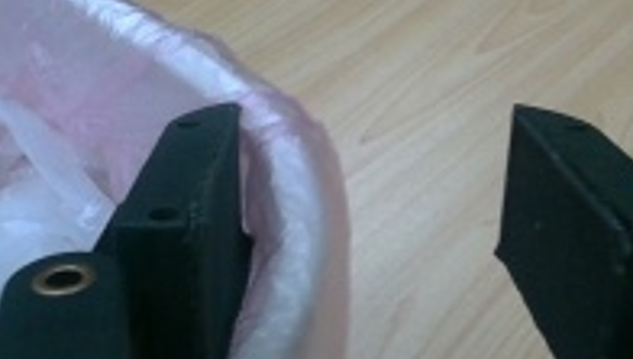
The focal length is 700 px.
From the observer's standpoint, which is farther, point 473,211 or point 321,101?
point 321,101

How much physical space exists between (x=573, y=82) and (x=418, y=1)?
0.285 ft

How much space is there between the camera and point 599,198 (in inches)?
3.20

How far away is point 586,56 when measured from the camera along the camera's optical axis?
319mm

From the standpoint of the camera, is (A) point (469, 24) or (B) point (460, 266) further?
(A) point (469, 24)

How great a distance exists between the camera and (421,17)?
341 mm

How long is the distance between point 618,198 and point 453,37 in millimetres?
263

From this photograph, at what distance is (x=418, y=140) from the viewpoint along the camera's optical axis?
297 millimetres

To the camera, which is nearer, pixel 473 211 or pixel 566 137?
pixel 566 137

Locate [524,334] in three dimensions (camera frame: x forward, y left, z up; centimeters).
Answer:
(24.5, -7.2, -5.4)

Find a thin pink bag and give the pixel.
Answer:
(272, 114)

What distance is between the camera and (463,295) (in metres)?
0.254

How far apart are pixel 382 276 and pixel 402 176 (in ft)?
0.151

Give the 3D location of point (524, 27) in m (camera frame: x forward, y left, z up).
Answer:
(0.333, -0.100, 0.073)

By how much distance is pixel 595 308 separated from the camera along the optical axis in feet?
0.267

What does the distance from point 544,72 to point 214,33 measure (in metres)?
0.157

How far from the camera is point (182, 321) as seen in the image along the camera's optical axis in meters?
0.078

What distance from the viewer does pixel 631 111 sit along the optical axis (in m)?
0.299
